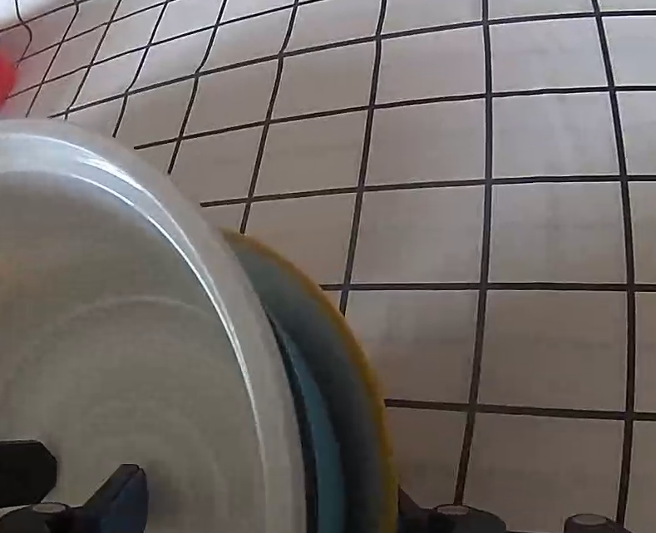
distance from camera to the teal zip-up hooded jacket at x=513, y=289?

I can't find the teal zip-up hooded jacket in this picture.

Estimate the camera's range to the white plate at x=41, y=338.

Estimated at 149 millimeters.

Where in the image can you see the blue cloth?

I can't tell, because I don't see any blue cloth.

